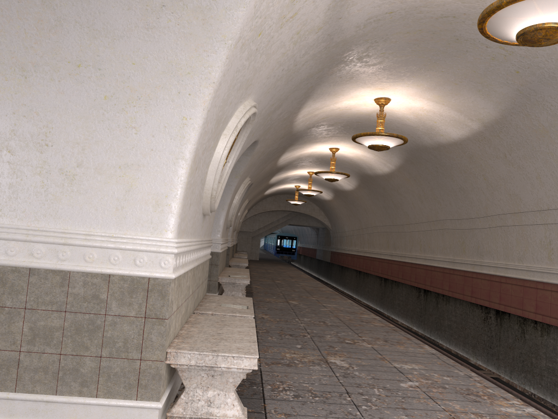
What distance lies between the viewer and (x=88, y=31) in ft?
9.32

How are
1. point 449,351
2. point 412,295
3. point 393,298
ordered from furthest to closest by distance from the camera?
point 393,298
point 412,295
point 449,351

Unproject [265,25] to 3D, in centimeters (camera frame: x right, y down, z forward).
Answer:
(-10, -127, 336)

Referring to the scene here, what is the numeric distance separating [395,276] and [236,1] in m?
14.6

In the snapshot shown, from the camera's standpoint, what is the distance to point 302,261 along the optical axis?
43393 millimetres

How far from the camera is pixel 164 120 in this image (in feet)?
10.2

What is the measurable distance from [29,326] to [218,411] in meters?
1.33

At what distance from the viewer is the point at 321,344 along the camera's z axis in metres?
6.23

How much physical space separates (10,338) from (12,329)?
0.18 feet

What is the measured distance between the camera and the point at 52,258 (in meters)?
3.08

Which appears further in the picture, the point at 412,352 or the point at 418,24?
the point at 412,352

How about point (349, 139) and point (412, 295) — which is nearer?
point (349, 139)

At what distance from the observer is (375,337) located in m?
7.01

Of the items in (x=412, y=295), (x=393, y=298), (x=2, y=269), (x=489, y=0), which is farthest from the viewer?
(x=393, y=298)

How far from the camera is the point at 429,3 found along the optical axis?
17.0 ft

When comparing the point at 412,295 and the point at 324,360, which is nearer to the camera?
the point at 324,360

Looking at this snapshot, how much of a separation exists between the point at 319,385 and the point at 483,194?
22.8 feet

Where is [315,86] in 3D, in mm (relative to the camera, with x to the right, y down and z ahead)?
(537, -1794, 7057)

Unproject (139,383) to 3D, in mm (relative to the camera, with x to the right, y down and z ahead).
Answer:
(-887, 1109, 3077)

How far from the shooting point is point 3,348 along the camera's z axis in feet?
9.95

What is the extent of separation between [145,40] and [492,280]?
913 cm

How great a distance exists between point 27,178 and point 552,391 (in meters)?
8.41

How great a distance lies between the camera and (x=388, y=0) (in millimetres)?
4861
